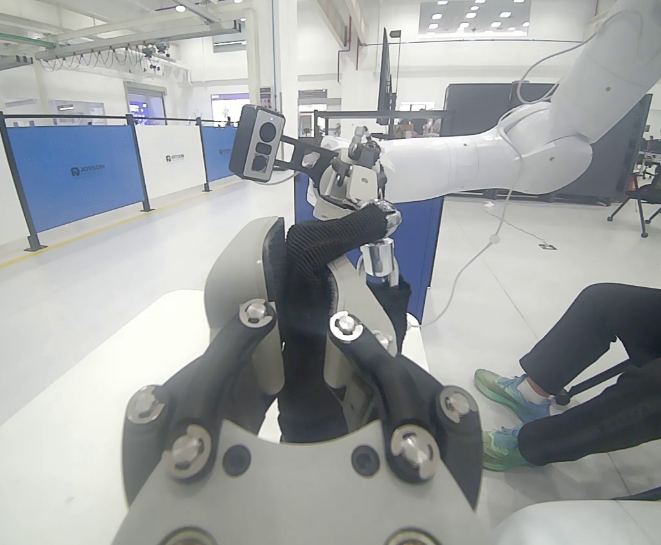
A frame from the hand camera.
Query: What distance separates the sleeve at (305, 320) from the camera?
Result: About 0.12 m
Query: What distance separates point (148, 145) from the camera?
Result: About 3.42 m
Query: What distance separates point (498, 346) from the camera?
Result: About 1.60 m
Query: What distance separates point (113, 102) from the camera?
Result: About 5.02 m
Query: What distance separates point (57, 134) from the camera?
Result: About 2.43 m
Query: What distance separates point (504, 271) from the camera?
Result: About 2.41 m
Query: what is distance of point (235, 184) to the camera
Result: About 4.93 m
